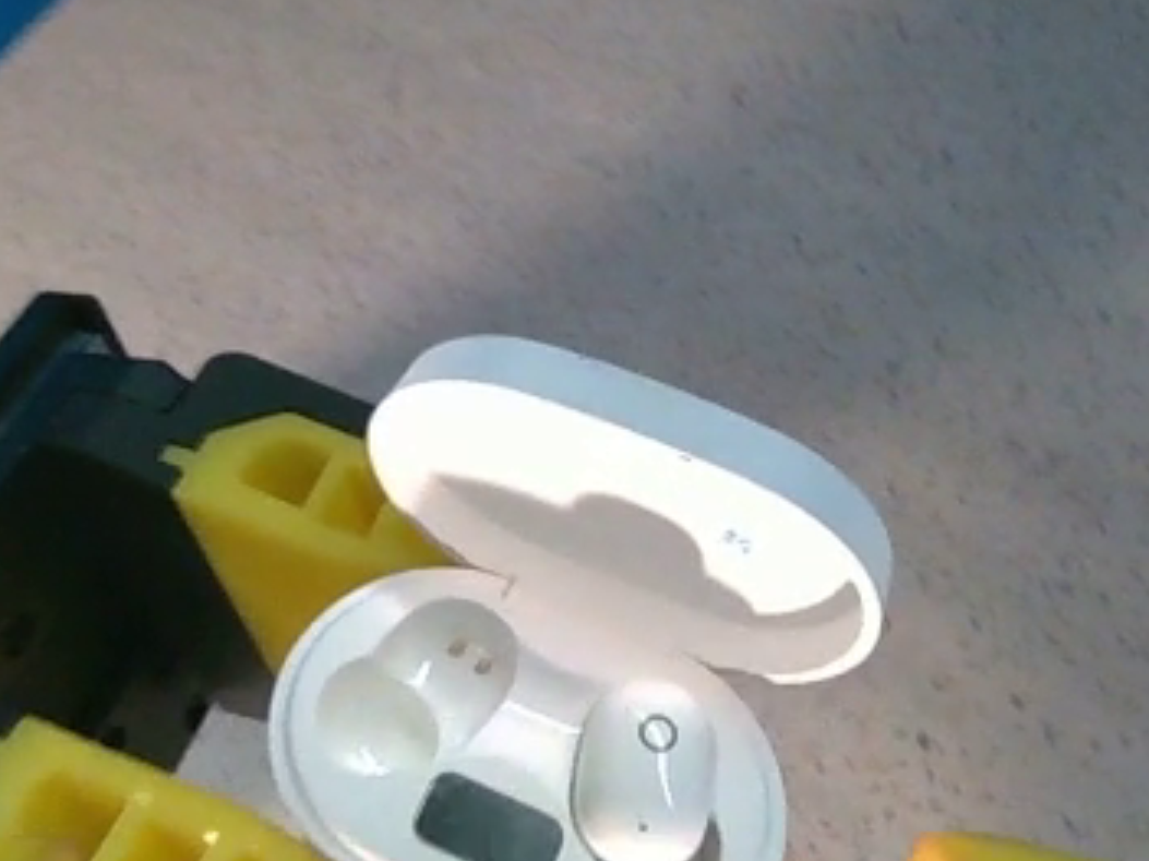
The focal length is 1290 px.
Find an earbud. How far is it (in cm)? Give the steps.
Position in the image: (649, 780)
Edge pixels: (571, 784), (715, 784)
Span in the image = 715 - 571 = 144 px
Physical span ≈ 1.6 cm
Distance = focal length · physical span / span in the image = 1290 · 1.6 / 144 = 14.3 cm
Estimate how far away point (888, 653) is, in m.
0.353
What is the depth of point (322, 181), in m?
0.516
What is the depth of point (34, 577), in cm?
17.3
